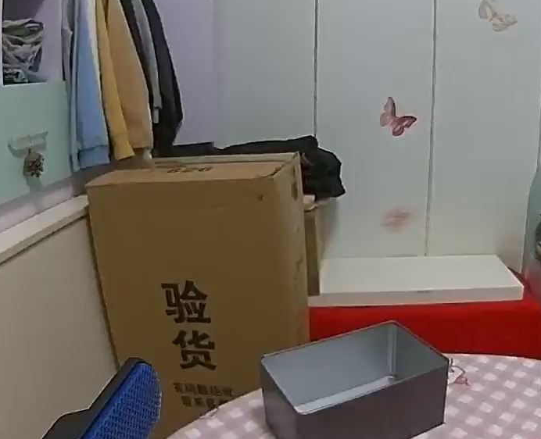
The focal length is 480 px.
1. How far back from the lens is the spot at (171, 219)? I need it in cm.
99.8 centimeters
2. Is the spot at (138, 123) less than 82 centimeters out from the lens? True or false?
false
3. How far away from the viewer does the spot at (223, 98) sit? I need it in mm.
1643 millimeters
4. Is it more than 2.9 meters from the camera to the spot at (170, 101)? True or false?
false
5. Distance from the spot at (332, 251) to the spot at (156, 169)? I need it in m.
0.805 meters
